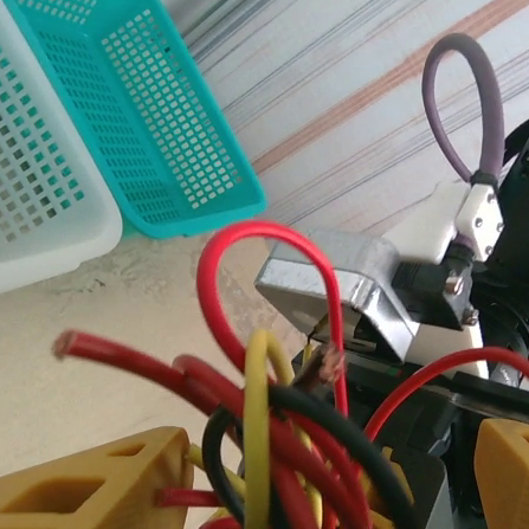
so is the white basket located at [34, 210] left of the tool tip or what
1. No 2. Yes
2

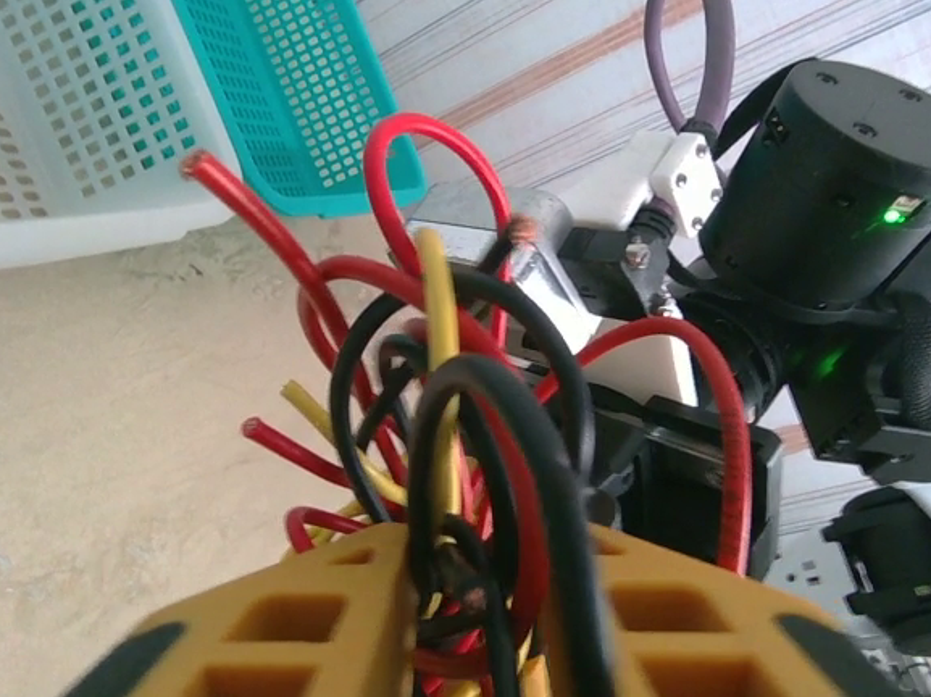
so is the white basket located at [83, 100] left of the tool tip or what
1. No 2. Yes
2

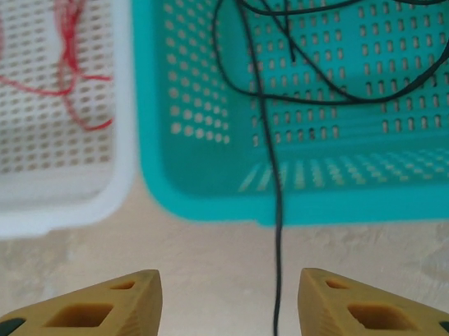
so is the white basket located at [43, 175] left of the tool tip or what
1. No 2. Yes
2

